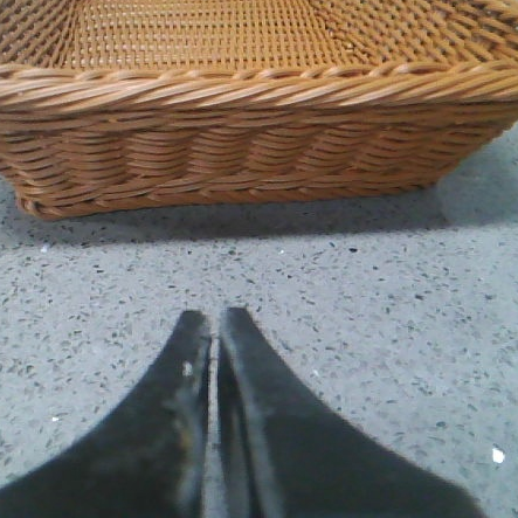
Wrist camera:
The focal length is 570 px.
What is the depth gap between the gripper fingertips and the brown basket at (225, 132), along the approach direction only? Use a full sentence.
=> Depth-wise, along the approach, the brown basket at (225, 132) lies in front of the fingers by 91 mm.
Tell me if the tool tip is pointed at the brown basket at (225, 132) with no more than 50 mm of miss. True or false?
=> True.
